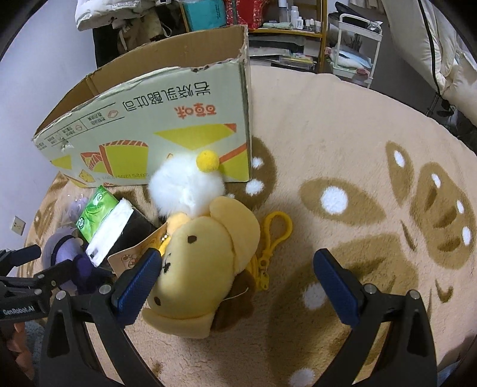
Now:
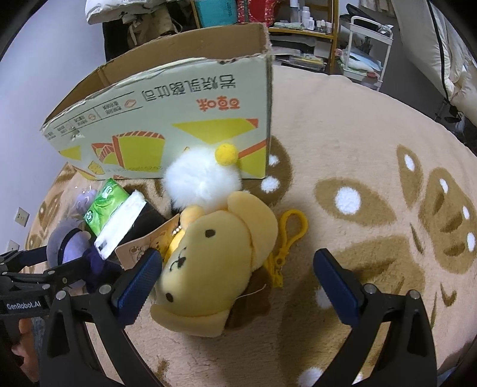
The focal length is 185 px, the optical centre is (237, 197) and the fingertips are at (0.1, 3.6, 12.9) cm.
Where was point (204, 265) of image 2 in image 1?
[188, 270]
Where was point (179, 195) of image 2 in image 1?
[164, 203]
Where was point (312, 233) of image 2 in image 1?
[297, 234]
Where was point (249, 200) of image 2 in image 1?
[231, 205]
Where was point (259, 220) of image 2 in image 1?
[241, 224]
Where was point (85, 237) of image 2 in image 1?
[77, 243]
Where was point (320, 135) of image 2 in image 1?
[306, 135]
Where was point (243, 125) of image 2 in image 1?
[222, 130]
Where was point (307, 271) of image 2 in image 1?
[293, 272]
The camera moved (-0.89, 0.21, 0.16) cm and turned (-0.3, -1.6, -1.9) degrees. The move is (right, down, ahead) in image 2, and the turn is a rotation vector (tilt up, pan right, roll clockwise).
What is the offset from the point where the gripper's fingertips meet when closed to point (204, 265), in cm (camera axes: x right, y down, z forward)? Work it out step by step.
Match in image 1: (188, 270)
Lens distortion: too large to triangulate
Estimated depth ≈ 9.4 cm
Right of the camera ≈ -1.8 cm
Down from the camera ≈ 3.7 cm
Offset = (right, down, depth) - fingertips = (-1.8, 3.7, 9.4) - (0.1, 3.6, 12.9) = (-1.9, 0.1, -3.5) cm
If I closed now, would that point be between the fingertips? maybe
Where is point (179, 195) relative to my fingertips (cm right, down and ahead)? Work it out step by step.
Match in image 1: (164, 203)
Lens distortion: too large to triangulate
Estimated depth ≈ 12.4 cm
Right of the camera ≈ -4.1 cm
Down from the camera ≈ -0.2 cm
Offset = (right, down, depth) - fingertips = (-4.1, -0.2, 12.4) - (0.1, 3.6, 12.9) = (-4.2, -3.8, -0.5) cm
If I closed now, would that point be between the fingertips? no
